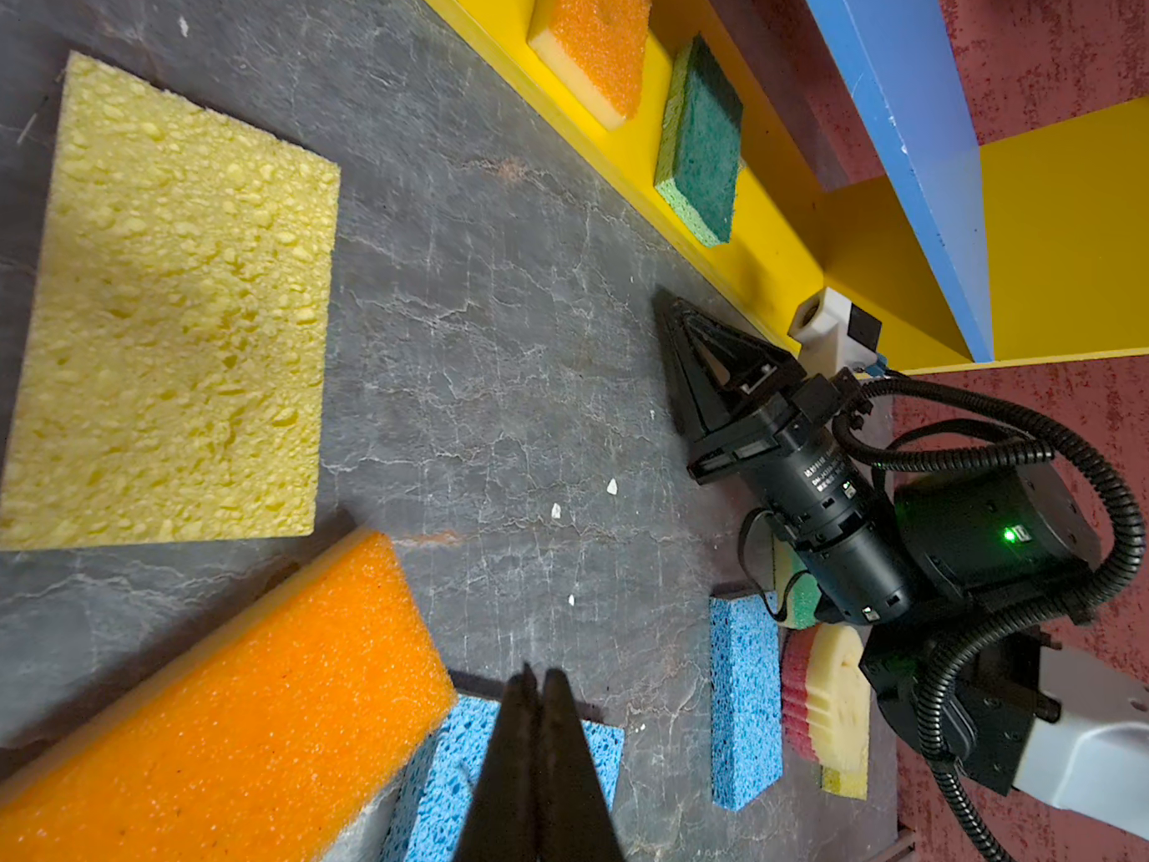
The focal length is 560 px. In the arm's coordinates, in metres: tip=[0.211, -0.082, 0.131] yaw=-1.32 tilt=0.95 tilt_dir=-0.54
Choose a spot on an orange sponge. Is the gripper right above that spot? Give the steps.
Orange sponge: pixel (589, 17)
Spot straight below the gripper: (264, 598)
Gap right in the image: about 0.137 m
Gap up in the image: about 0.251 m
Image right, in the arm's axes = (cos(yaw), sin(yaw)) = (cos(-1.32), sin(-1.32)) = (0.248, -0.969)
Image up, in the arm's axes = (-sin(yaw), cos(yaw)) = (0.969, 0.248)
Move = gap right * image right + gap up * image up = 0.137 * (0.248, -0.969) + 0.251 * (0.969, 0.248) = (0.277, -0.071) m
Goal = tip + move = (0.211, -0.082) + (0.277, -0.071) = (0.488, -0.153) m
Distance to move = sqrt(0.277^2 + (-0.071)^2) = 0.286 m
Lined up (within 0.02 m)? 0.286 >= 0.02, so no
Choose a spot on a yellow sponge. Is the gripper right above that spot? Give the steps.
Yellow sponge: pixel (167, 411)
Spot straight below the gripper: (264, 598)
Gap right in the image: about -0.030 m
Gap up in the image: about 0.052 m
Image right, in the arm's axes = (cos(yaw), sin(yaw)) = (cos(-1.32), sin(-1.32)) = (0.248, -0.969)
Image up, in the arm's axes = (-sin(yaw), cos(yaw)) = (0.969, 0.248)
Move = gap right * image right + gap up * image up = -0.030 * (0.248, -0.969) + 0.052 * (0.969, 0.248) = (0.043, 0.042) m
Goal = tip + move = (0.211, -0.082) + (0.043, 0.042) = (0.254, -0.040) m
Distance to move = sqrt(0.043^2 + 0.042^2) = 0.060 m
Lined up (within 0.02 m)? 0.060 >= 0.02, so no
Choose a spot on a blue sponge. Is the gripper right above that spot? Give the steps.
Blue sponge: pixel (746, 665)
Spot straight below the gripper: (264, 598)
Gap right in the image: about 0.319 m
Gap up in the image: about -0.087 m
Image right, in the arm's axes = (cos(yaw), sin(yaw)) = (cos(-1.32), sin(-1.32)) = (0.248, -0.969)
Image up, in the arm's axes = (-sin(yaw), cos(yaw)) = (0.969, 0.248)
Move = gap right * image right + gap up * image up = 0.319 * (0.248, -0.969) + (-0.087) * (0.969, 0.248) = (-0.005, -0.331) m
Goal = tip + move = (0.211, -0.082) + (-0.005, -0.331) = (0.206, -0.413) m
Distance to move = sqrt((-0.005)^2 + (-0.331)^2) = 0.331 m
Lined up (within 0.02 m)? 0.331 >= 0.02, so no
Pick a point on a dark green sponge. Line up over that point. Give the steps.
Dark green sponge: pixel (701, 129)
Spot straight below the gripper: (264, 598)
Gap right in the image: about 0.252 m
Gap up in the image: about 0.243 m
Image right, in the arm's axes = (cos(yaw), sin(yaw)) = (cos(-1.32), sin(-1.32)) = (0.248, -0.969)
Image up, in the arm's axes = (-sin(yaw), cos(yaw)) = (0.969, 0.248)
Move = gap right * image right + gap up * image up = 0.252 * (0.248, -0.969) + 0.243 * (0.969, 0.248) = (0.298, -0.184) m
Goal = tip + move = (0.211, -0.082) + (0.298, -0.184) = (0.509, -0.266) m
Distance to move = sqrt(0.298^2 + (-0.184)^2) = 0.350 m
Lined up already (within 0.02 m)? 0.350 >= 0.02, so no
